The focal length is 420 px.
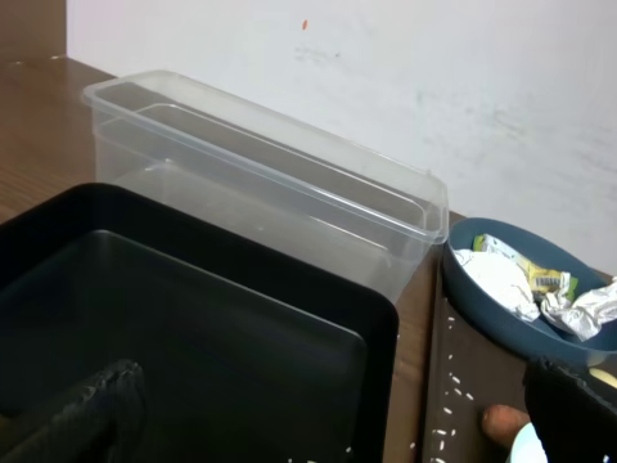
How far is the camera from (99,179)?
39.0cm

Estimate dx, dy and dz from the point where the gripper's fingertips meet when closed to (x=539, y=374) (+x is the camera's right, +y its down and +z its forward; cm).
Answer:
(4.6, -0.2, -0.6)

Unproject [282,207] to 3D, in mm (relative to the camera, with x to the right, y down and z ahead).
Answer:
(-21, -19, 344)

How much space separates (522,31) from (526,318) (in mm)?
339

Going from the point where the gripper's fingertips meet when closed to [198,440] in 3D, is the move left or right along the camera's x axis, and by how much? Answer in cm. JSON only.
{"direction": "left", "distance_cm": 6.7}

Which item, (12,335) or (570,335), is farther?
(570,335)

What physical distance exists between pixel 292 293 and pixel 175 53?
1.476ft

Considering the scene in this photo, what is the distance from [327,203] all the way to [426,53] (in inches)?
12.45

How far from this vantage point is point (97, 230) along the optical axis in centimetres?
35.6

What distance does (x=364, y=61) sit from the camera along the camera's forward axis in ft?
1.803

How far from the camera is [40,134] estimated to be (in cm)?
46.5

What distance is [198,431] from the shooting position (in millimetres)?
243

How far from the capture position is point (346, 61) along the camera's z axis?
0.556 m

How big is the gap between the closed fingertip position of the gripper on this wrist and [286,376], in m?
0.207

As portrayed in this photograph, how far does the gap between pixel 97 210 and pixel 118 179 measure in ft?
0.142

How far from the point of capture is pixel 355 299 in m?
0.334

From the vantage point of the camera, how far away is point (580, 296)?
412 mm

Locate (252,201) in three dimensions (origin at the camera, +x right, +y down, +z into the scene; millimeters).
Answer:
(-46, -25, 350)

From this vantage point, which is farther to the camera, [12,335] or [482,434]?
[482,434]

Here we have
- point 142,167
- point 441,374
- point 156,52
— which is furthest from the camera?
point 156,52

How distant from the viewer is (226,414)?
256mm

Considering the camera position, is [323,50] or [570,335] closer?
[570,335]

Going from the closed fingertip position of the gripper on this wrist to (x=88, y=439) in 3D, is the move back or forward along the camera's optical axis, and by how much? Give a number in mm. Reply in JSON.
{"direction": "back", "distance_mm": 18}

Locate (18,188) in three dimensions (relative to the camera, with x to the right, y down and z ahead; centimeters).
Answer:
(-25.5, -3.8, 38.1)

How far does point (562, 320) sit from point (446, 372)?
15.7 cm

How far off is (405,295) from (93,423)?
35.5 cm

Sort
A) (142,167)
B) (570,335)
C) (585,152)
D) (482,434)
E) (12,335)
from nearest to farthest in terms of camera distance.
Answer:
(12,335)
(482,434)
(142,167)
(570,335)
(585,152)
